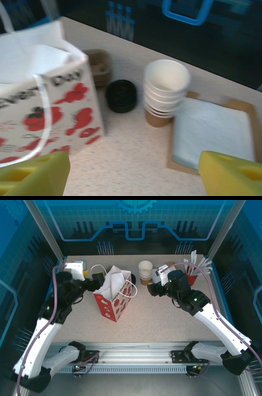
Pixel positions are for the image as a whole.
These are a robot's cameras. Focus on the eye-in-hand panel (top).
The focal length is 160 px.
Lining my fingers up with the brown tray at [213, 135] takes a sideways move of 20.6 cm right.
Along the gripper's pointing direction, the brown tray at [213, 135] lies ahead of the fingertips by 25.9 cm.
